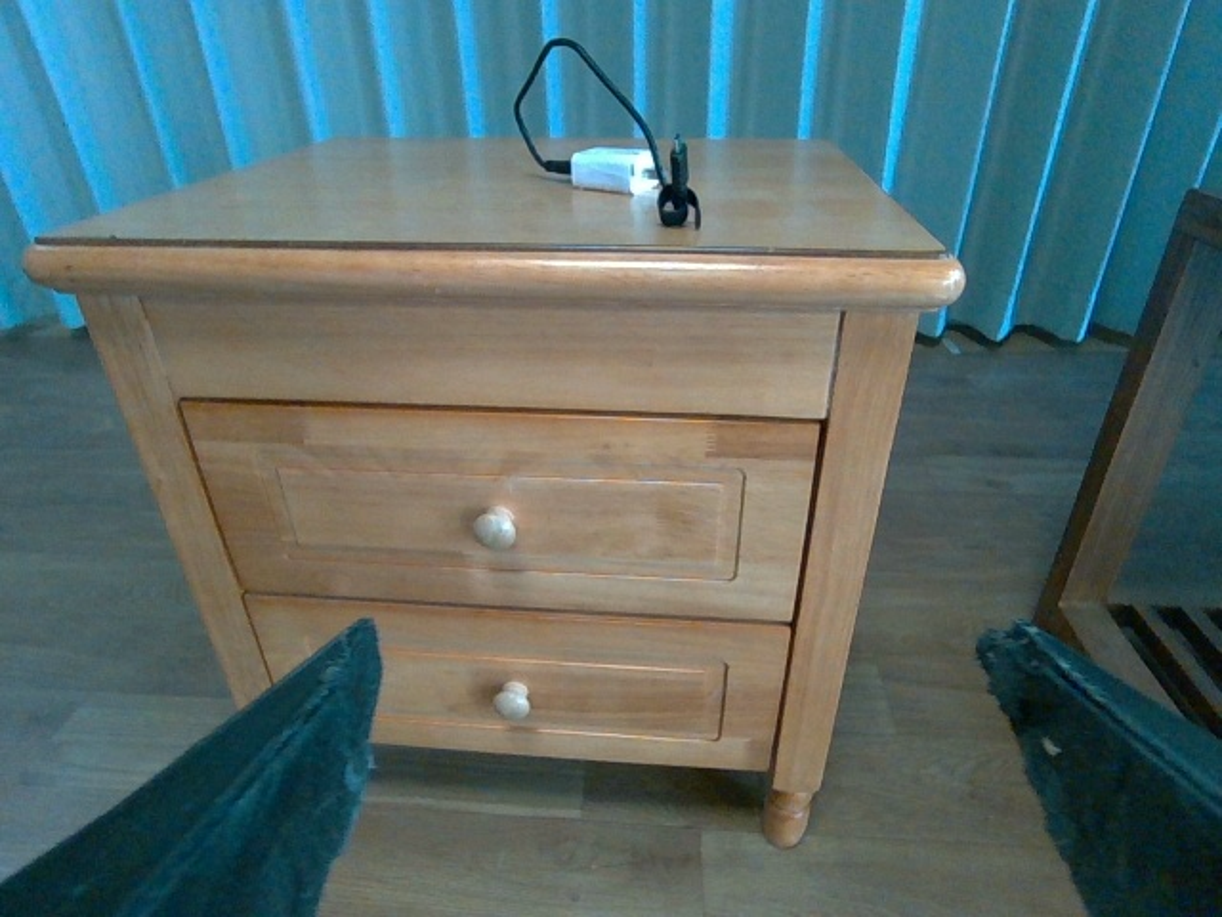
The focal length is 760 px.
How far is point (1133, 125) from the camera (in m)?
1.338
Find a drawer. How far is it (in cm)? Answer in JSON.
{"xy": [499, 516], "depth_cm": 44.7}
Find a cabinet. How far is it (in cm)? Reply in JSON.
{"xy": [495, 381], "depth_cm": 41.3}
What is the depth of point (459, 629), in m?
0.514
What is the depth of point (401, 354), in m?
0.410
